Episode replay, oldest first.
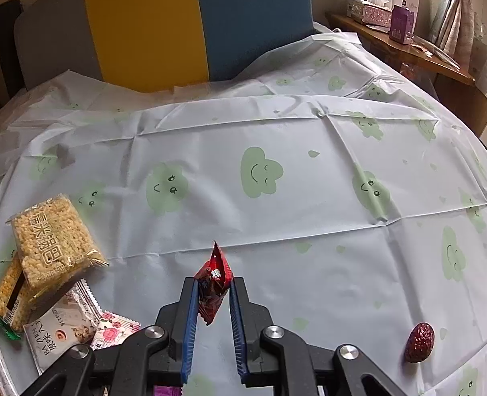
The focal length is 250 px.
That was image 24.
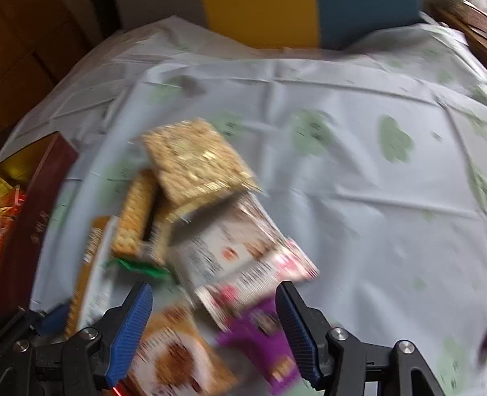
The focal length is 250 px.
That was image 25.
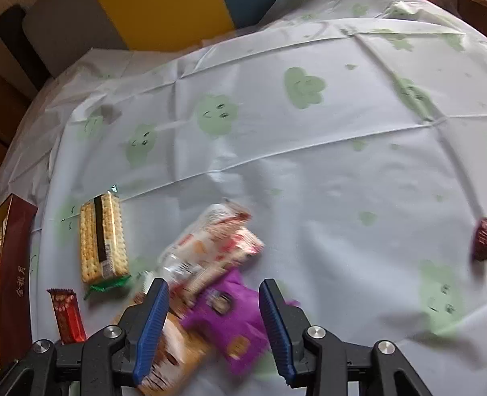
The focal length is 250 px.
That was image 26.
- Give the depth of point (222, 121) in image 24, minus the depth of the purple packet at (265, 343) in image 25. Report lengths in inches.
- 7.3 in
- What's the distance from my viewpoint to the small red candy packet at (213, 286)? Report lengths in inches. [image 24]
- 4.3 in
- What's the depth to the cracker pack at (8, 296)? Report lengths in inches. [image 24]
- 5.6 in
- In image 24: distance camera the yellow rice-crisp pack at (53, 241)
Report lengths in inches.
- 6.7 in
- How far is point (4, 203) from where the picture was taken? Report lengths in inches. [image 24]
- 8.4 in
